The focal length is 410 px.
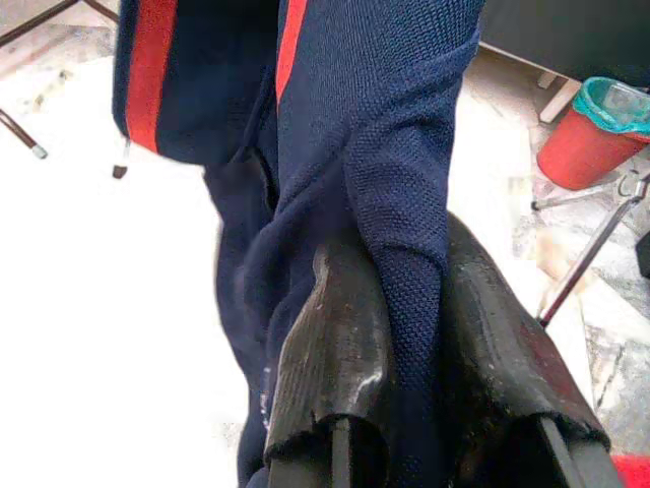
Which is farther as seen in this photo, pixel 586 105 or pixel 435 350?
pixel 586 105

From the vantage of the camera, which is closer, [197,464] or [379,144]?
[379,144]

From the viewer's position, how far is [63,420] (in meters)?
0.696

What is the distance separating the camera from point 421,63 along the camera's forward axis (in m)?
0.070

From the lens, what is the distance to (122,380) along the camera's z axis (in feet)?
2.445

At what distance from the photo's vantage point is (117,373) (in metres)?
0.750

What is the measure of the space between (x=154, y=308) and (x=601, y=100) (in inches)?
50.32

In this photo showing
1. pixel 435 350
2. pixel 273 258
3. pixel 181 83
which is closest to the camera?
pixel 435 350

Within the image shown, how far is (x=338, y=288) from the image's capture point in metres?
0.063

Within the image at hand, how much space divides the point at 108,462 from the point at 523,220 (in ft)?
3.769

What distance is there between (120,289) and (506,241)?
966 millimetres

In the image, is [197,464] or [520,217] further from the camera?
[520,217]

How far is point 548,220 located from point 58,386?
1.276 meters

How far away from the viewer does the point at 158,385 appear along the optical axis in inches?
29.61

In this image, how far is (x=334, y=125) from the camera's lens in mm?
80

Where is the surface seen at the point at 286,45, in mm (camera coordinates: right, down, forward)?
(-11, -51, 109)

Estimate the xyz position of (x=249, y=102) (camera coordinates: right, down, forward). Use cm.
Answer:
(-3.0, -5.2, 15.7)

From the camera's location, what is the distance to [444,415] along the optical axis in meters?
0.061

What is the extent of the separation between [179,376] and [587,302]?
1.012m

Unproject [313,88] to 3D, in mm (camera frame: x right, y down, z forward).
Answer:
(-3, -34, 93)

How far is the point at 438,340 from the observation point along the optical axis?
0.208 ft

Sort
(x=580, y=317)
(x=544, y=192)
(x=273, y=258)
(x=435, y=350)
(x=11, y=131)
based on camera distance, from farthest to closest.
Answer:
(x=544, y=192) → (x=580, y=317) → (x=11, y=131) → (x=273, y=258) → (x=435, y=350)

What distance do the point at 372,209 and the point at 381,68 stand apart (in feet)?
0.084
